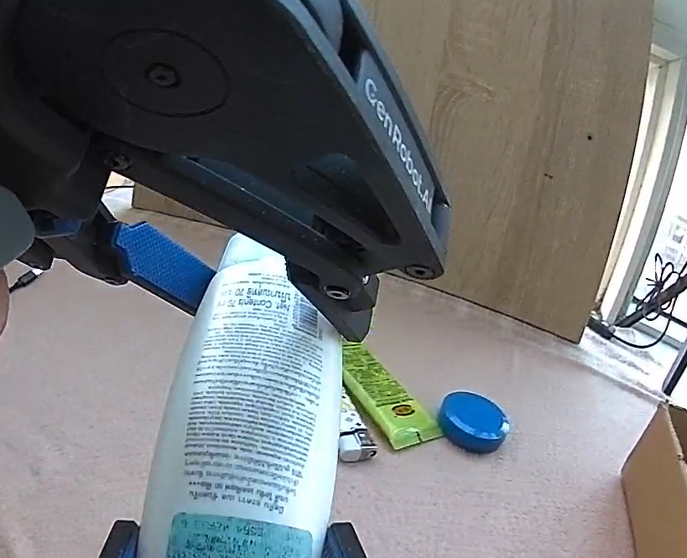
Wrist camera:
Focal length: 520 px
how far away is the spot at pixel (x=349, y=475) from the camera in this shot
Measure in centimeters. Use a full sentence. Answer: From where the picture was taken, the spot at pixel (x=349, y=475) is about 26.9 cm away.
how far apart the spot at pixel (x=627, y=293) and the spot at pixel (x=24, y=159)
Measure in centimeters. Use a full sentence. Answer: Taking depth into account, the spot at pixel (x=627, y=293) and the spot at pixel (x=24, y=159) are 64.6 cm apart.
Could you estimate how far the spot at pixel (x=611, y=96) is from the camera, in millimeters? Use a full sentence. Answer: From the viewpoint of this photo, the spot at pixel (x=611, y=96) is 456 mm away.
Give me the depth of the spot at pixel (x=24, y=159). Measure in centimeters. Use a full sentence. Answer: The spot at pixel (x=24, y=159) appears at a camera distance of 5.6 cm.
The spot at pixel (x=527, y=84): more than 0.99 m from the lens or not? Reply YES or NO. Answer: NO
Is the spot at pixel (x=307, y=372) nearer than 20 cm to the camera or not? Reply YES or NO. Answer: YES
